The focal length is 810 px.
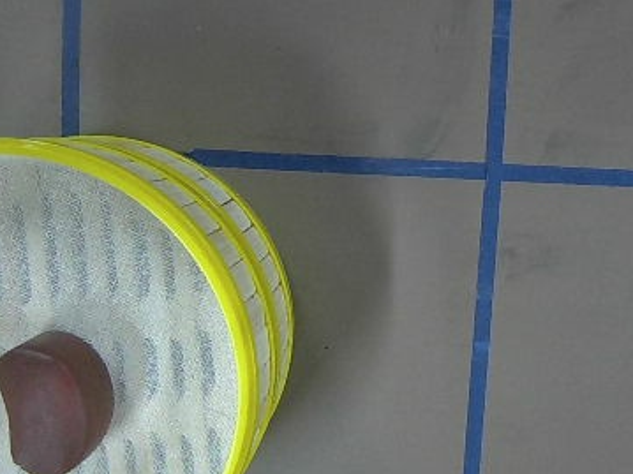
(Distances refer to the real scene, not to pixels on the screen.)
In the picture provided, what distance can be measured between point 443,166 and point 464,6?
91mm

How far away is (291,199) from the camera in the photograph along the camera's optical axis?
47.4 centimetres

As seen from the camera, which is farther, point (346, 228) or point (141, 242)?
point (346, 228)

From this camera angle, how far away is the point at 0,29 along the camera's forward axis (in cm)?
47.8

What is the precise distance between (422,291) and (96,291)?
0.592 feet

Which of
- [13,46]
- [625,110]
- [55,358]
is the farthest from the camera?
[13,46]

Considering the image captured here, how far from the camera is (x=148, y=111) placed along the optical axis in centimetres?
47.5

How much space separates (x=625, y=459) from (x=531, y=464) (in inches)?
2.22

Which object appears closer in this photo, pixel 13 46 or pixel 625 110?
pixel 625 110

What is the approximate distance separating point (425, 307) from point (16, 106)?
260 millimetres

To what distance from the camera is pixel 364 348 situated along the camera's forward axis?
18.92 inches

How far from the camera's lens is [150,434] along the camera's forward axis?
40.9 centimetres

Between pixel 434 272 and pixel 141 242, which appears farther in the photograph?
pixel 434 272

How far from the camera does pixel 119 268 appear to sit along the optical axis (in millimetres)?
400

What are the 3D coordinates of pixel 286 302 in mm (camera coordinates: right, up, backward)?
(-17, -37, -465)

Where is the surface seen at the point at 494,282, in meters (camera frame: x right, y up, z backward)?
(0.104, -0.027, -0.468)

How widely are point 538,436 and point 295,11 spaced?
28.6 cm

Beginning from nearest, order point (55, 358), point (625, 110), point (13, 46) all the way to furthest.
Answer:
point (55, 358), point (625, 110), point (13, 46)

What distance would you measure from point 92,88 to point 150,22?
0.051 meters

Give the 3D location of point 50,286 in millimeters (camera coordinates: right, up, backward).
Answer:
(-126, -24, -405)

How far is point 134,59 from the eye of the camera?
18.59 inches

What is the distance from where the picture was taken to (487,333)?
47.2cm

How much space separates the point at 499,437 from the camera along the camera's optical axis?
1.574 feet
